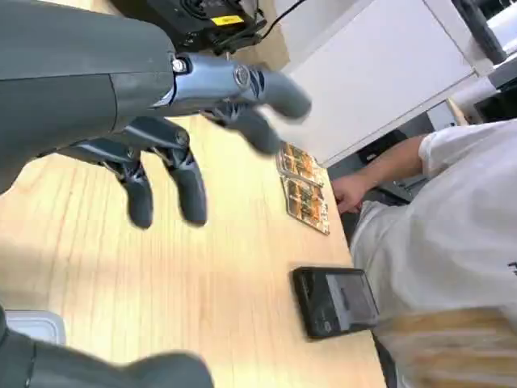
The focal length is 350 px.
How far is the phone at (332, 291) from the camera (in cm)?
38.5
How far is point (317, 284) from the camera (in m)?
0.400
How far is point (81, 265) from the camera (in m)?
0.245
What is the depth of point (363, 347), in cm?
42.9
